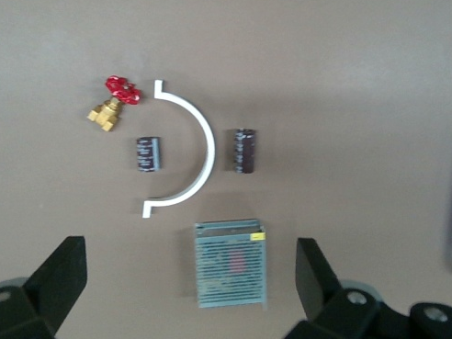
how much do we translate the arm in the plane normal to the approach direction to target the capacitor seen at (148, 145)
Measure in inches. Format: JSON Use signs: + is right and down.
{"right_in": -3.2, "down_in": 0.0}

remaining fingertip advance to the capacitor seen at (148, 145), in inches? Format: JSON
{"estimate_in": 13.1}

